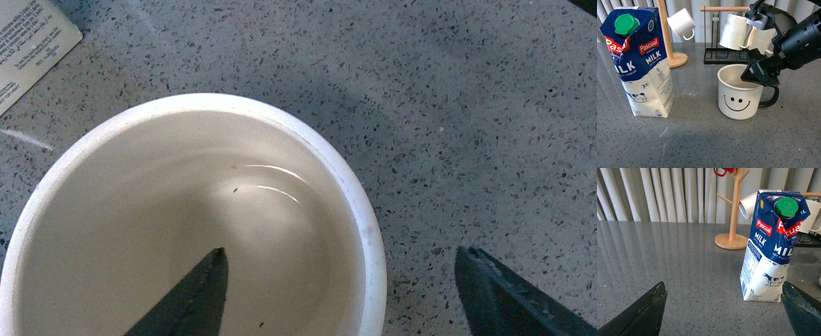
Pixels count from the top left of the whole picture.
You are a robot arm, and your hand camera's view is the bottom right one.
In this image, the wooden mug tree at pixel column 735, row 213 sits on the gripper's right.
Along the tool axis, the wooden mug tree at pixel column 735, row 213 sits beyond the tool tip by 38 centimetres.
